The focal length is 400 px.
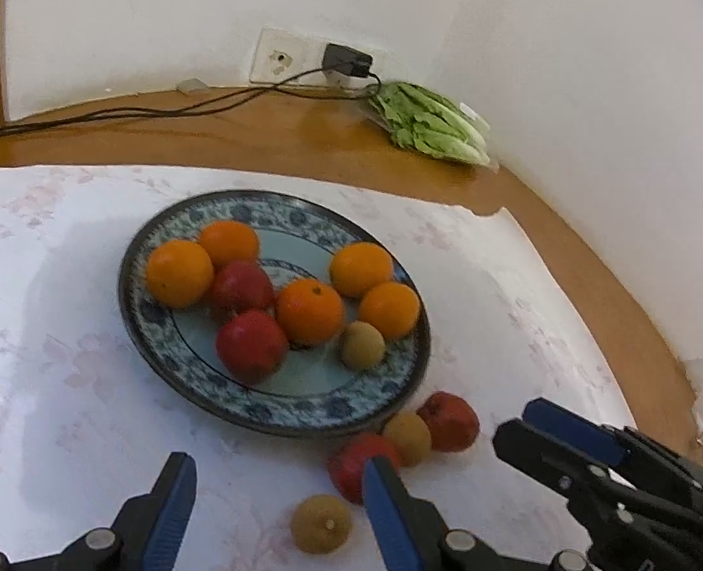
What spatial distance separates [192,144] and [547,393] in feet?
1.243

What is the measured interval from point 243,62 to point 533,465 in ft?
1.844

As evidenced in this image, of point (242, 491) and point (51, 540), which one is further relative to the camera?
point (242, 491)

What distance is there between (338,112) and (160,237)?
1.356ft

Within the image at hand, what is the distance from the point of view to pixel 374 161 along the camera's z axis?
456 mm

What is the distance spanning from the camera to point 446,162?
22.17 inches

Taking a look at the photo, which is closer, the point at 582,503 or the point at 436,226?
the point at 582,503

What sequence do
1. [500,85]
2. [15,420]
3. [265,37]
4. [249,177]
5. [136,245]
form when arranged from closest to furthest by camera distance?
[15,420] → [136,245] → [249,177] → [265,37] → [500,85]

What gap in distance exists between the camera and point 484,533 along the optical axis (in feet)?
0.578

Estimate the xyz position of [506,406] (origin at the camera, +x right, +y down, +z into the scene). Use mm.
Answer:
(108, 76, 248)

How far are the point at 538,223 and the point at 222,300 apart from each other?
21.17 inches

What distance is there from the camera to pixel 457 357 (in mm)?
260

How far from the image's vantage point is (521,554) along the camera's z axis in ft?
0.576

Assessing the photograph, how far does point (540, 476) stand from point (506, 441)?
0.022 meters

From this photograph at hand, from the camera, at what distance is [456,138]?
545mm

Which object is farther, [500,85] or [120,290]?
[500,85]

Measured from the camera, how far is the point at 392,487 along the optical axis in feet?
0.307

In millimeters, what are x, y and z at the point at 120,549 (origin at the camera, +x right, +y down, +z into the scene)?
(-45, 52, 56)

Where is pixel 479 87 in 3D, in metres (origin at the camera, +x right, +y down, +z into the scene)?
(0.271, -0.406, 0.706)

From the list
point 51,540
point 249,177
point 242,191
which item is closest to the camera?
point 51,540

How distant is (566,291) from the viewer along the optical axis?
1.452 ft

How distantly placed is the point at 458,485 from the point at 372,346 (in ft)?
0.298

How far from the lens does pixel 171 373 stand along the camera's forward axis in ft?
0.500
